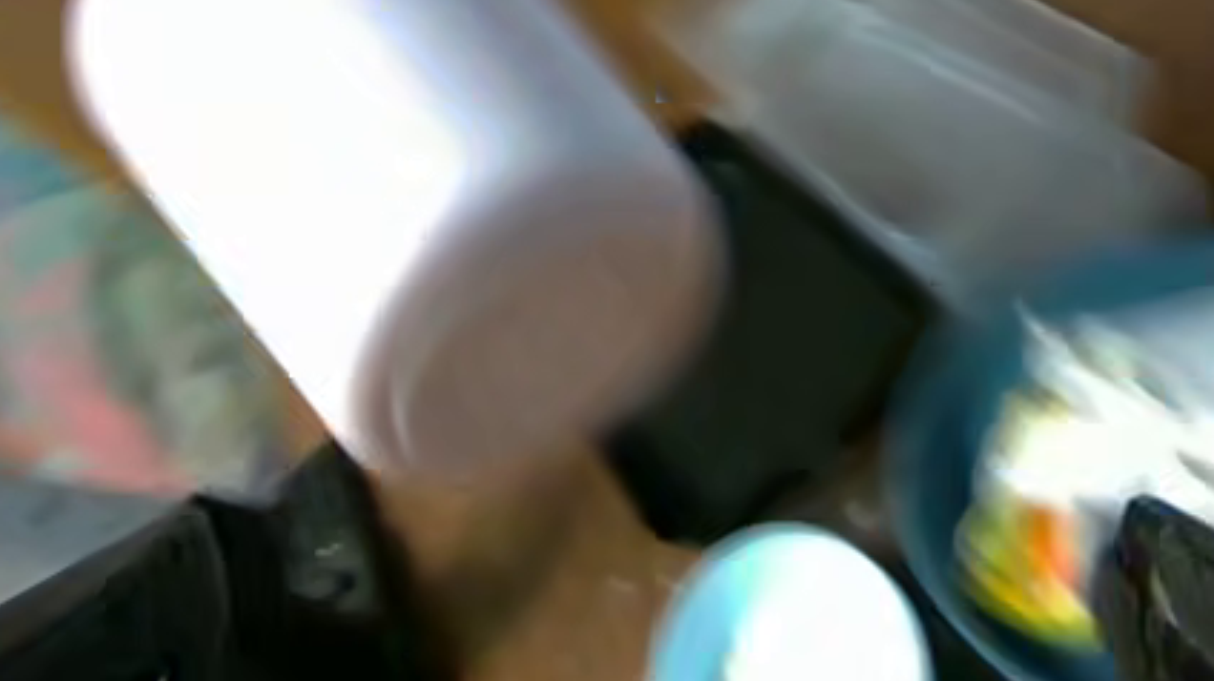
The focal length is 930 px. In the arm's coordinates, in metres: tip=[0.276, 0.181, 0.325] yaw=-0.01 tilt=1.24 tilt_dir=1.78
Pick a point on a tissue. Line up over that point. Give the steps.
Tissue: at (1201, 381)
Going straight down, the gripper lands: below the picture
Offset right in the picture ≈ 0.072 m
Offset up in the picture ≈ 0.182 m
Picture right, in the arm's axes = (cos(yaw), sin(yaw)) = (cos(-0.01), sin(-0.01)) = (1.000, -0.010)
Picture up, in the arm's axes = (-sin(yaw), cos(yaw)) = (0.010, 1.000)
Move = offset right × picture right + offset up × picture up = 0.072 × (1.000, -0.010) + 0.182 × (0.010, 1.000) = (0.074, 0.181) m
Goal = tip + move = (0.276, 0.181) + (0.074, 0.181) = (0.350, 0.362) m
Distance to move = √(0.074² + 0.181²) = 0.196 m
Lined up before moving (within 0.02 m)? 0.196 ≥ 0.02, so no
